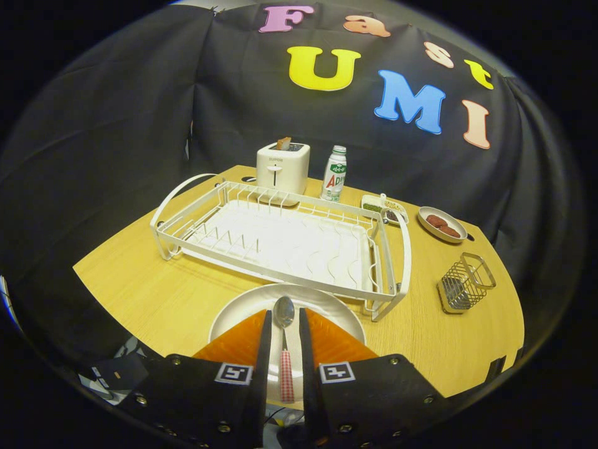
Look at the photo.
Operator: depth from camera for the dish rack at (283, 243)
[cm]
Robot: 41.5 centimetres
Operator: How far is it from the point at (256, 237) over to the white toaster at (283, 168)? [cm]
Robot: 20.8 centimetres
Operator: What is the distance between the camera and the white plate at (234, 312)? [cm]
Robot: 23.9 centimetres
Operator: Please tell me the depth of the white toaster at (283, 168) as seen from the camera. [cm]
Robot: 48.8 centimetres
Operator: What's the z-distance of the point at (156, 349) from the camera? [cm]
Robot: 17.2 centimetres
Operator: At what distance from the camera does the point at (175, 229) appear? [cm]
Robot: 38.6 centimetres
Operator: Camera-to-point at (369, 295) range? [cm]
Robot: 25.2 centimetres
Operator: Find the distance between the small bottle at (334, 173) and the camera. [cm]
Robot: 53.6 centimetres
